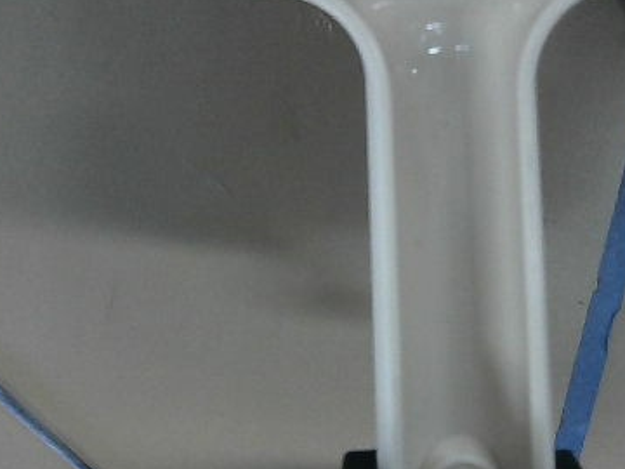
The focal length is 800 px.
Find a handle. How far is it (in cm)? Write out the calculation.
Location: (462, 351)
Opposite edges: (375, 315), (543, 311)
Span in the image = √((543 - 375)² + (315 - 311)²) = 168 px
Physical span ≈ 3.1 cm
Distance = focal length · physical span / span in the image = 800 · 3.1 / 168 = 14.8 cm
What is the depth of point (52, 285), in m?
0.245
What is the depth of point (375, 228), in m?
0.154
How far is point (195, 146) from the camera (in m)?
0.234
